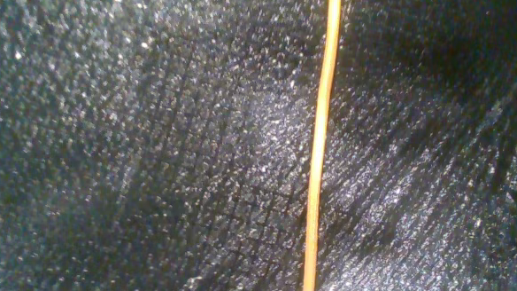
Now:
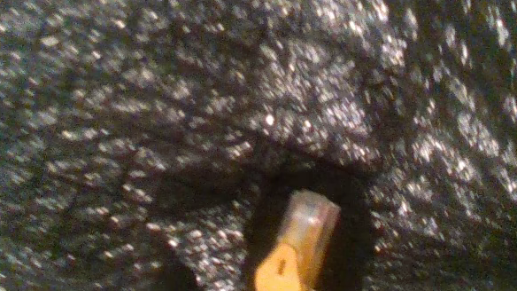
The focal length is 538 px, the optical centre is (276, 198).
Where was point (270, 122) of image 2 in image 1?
out of view
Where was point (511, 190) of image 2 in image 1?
out of view
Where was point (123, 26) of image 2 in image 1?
out of view
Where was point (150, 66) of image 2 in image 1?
out of view
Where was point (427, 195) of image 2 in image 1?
out of view
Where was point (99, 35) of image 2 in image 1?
out of view
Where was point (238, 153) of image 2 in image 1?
out of view
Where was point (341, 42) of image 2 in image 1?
out of view
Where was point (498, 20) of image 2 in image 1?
out of view
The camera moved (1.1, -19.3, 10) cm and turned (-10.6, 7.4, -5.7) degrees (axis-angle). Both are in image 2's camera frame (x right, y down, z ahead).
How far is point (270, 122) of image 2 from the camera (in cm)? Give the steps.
Same point in image 1: out of view, so can't triangulate
Depth by eye: about 13.3 cm
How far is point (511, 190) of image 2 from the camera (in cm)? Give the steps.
Same point in image 1: out of view, so can't triangulate
Depth by eye: about 15.1 cm
